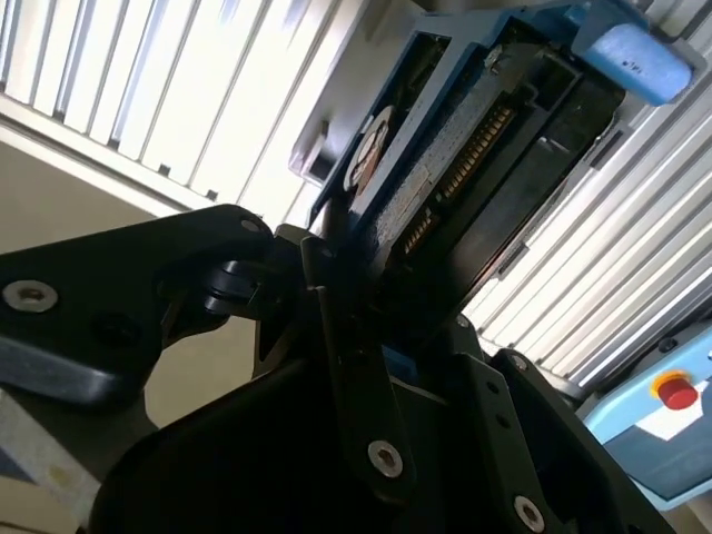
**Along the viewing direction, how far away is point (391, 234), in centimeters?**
The depth is 11.6 centimeters.

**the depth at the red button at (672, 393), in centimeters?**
Depth: 39.3 centimeters.

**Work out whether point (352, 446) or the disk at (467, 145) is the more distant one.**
The disk at (467, 145) is more distant.

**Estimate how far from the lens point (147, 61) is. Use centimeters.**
Maybe 30.7 centimeters.

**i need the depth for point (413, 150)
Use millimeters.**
I'd estimate 127 millimeters.

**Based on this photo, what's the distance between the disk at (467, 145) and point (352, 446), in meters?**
I'd say 0.070 meters.

